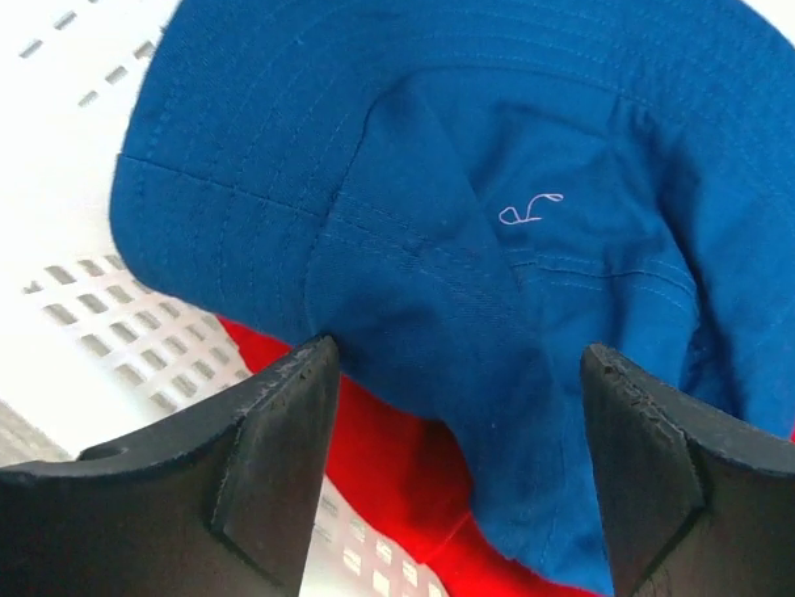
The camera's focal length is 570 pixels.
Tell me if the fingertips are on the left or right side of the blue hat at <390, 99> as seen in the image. right
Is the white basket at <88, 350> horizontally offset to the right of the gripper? no
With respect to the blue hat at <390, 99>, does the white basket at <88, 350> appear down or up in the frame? down
